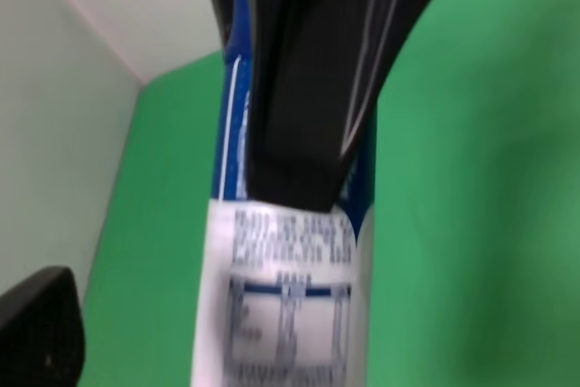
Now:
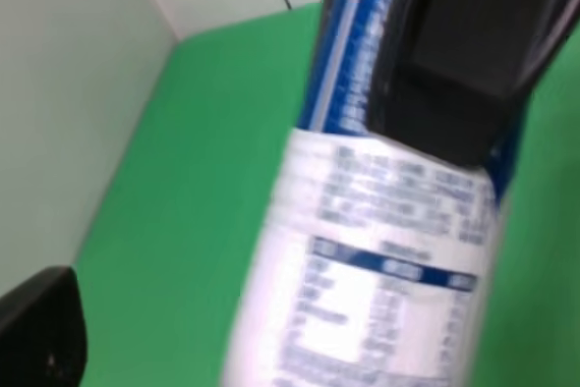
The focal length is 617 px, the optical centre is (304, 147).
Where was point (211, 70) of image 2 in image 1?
[176, 109]
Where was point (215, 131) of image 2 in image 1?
[188, 166]
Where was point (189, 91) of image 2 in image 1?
[160, 132]
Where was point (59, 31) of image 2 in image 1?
[30, 98]
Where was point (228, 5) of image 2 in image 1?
[183, 45]
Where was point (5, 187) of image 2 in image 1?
[4, 251]
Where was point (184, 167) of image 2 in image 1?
[165, 204]
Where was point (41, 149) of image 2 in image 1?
[31, 209]
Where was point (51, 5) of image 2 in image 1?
[19, 76]
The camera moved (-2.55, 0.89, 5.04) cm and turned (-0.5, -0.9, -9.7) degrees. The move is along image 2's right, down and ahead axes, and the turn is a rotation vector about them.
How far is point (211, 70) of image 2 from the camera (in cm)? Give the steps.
In image 1: (176, 109)
Lens distortion: small
With the camera's turn undone = (176, 109) rotated by (0.5, 0.9, 9.7) degrees = (195, 84)
Shift in x = 195 − 211 = -16 px
Pixels from centre = 195 − 304 = -109 px
Depth = (focal length × move right − pixels from centre × move ahead) / shift = (617 × (-2.55) − (-109) × 5.04) / (-16) = (-1573.35 − (-549.36)) / (-16) = -1023.99 / (-16) = 64.0 cm
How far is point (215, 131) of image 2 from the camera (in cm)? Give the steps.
In image 1: (188, 166)
Lens distortion: small
With the camera's turn undone = (188, 166) rotated by (0.5, 0.9, 9.7) degrees = (197, 142)
Shift in x = 197 − 215 = -18 px
Pixels from centre = 197 − 304 = -107 px
Depth = (focal length × move right − pixels from centre × move ahead) / shift = (617 × (-2.55) − (-107) × 5.04) / (-18) = (-1573.35 − (-539.28)) / (-18) = -1034.07 / (-18) = 57.4 cm
